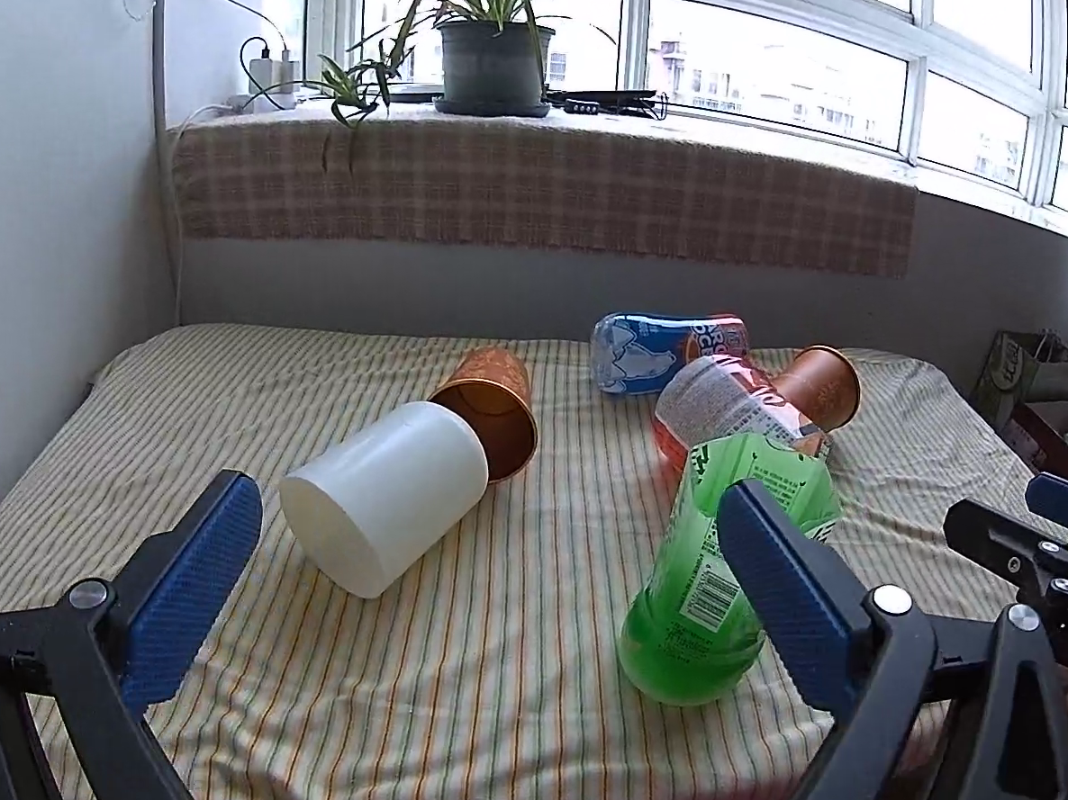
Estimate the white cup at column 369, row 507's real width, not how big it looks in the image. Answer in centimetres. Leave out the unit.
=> 6.5
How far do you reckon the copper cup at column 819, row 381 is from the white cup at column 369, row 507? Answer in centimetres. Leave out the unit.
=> 31.8
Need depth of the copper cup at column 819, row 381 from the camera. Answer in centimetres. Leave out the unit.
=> 34.8
